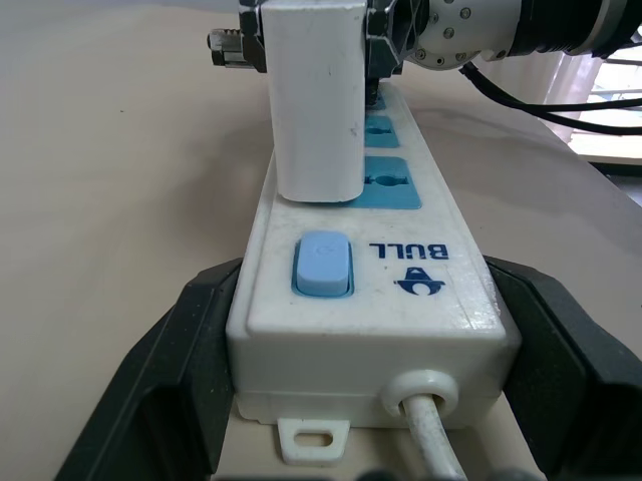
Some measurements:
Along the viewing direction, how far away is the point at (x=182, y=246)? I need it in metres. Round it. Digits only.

0.14

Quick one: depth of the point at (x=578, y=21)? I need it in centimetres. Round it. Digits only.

21

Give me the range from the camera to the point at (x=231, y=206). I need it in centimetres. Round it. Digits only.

16

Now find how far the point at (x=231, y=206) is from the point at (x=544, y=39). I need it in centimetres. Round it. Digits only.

19

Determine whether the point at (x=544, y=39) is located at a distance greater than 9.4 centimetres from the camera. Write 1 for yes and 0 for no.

1

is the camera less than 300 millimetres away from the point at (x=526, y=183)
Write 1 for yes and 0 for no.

1

